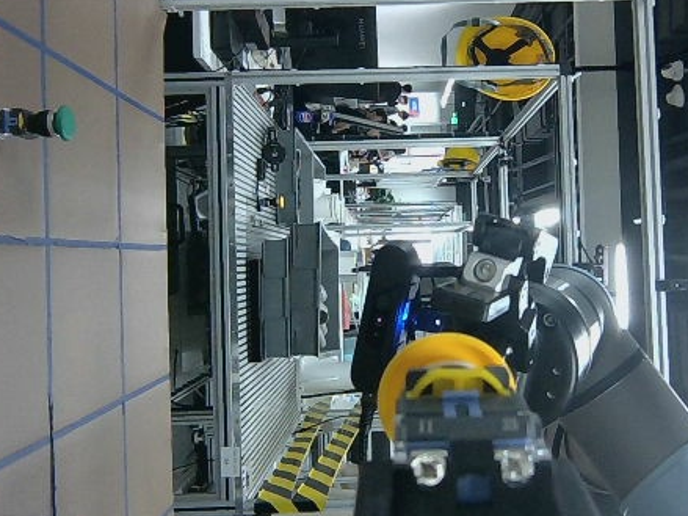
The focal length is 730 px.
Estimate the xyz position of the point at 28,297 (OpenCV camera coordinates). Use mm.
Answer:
(-364, 45, 880)

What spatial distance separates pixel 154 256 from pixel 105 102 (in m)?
0.30

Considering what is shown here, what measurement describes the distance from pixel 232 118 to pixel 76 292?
3.185 feet

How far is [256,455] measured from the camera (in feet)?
6.50

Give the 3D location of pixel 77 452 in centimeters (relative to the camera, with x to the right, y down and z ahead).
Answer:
(-34.8, 25.5, 99.5)

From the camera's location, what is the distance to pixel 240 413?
73.23 inches

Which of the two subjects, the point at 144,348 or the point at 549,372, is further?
the point at 144,348

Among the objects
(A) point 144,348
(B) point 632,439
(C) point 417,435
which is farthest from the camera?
(A) point 144,348

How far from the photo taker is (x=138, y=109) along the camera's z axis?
1.25 metres

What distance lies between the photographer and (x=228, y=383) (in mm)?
1828

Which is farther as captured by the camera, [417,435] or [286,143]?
[286,143]

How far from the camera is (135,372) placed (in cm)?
121.0

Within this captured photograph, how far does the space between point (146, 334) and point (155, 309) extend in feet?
0.20

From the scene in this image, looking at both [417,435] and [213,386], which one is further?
[213,386]

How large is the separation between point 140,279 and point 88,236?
0.20 m

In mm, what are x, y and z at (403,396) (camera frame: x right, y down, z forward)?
(15, 34, 180)

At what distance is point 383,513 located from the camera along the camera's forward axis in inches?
5.28

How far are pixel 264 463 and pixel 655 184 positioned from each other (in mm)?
1338

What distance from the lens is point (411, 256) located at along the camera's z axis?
0.39 m

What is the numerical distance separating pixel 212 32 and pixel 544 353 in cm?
172.3

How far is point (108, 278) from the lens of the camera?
1114 millimetres

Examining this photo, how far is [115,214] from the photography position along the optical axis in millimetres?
1138

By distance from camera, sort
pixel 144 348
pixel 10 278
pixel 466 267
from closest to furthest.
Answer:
pixel 466 267, pixel 10 278, pixel 144 348
